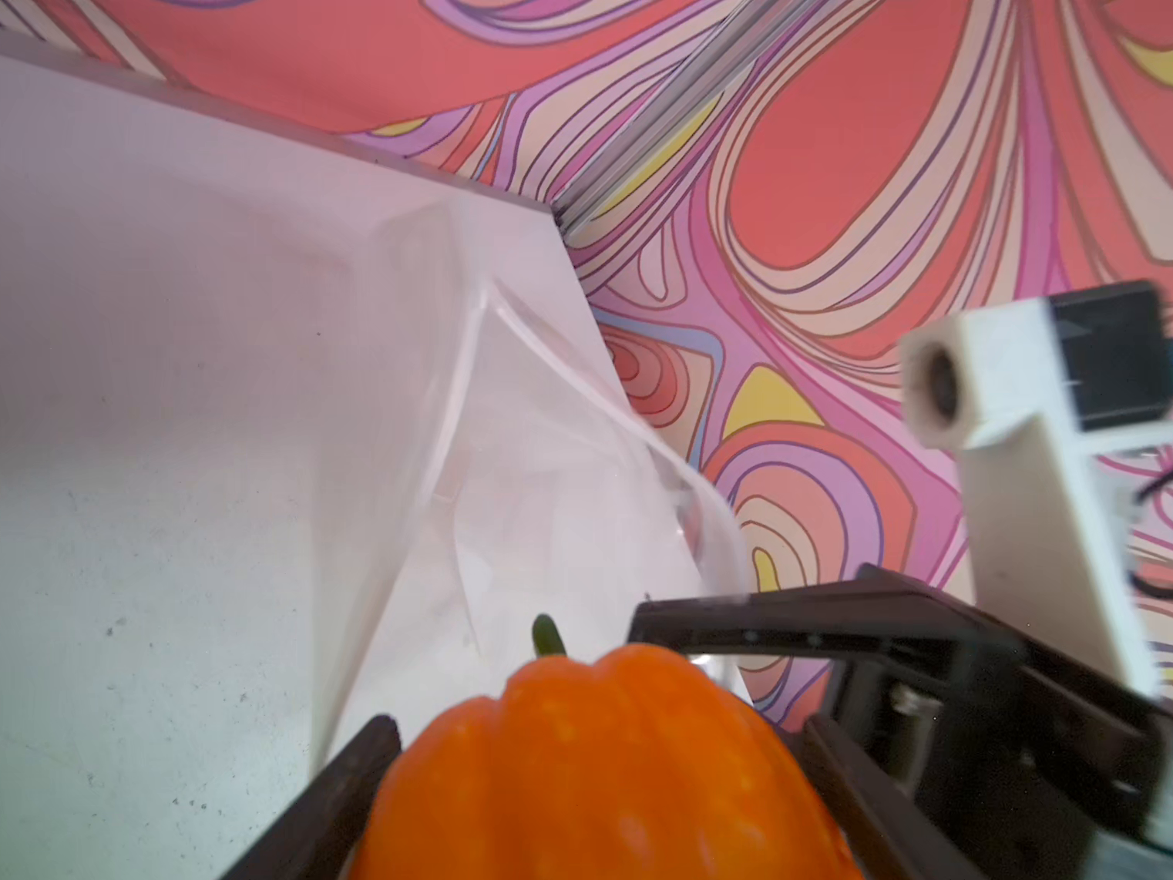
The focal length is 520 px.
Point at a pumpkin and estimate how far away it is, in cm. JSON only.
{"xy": [610, 794], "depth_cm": 6.1}
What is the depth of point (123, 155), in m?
0.31
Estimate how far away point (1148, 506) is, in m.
0.42
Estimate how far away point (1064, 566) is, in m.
0.12
